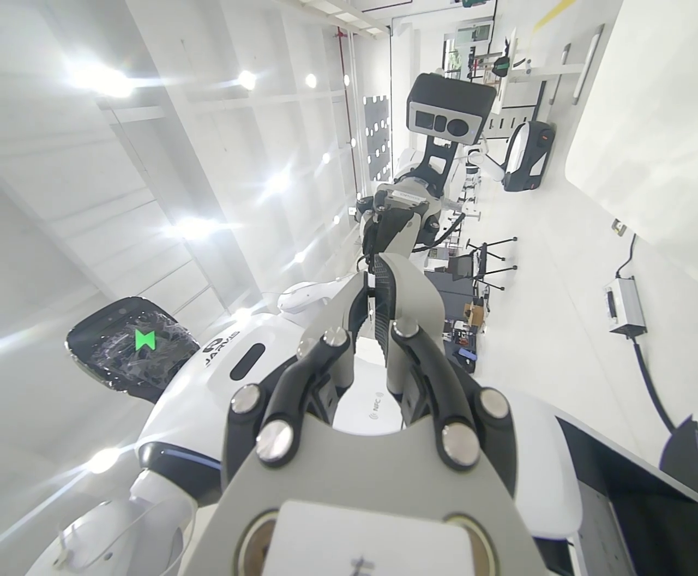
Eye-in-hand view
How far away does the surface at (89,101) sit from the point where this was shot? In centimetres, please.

234.6cm.

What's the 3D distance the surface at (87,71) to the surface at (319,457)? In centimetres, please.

It comes to 401.8cm.

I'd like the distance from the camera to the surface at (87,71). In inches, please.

Around 90.7in.

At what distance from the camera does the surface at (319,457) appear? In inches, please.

Somewhere near 2.6in.

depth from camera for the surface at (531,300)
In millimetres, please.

Its depth is about 2601mm.

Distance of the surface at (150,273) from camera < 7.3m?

Yes

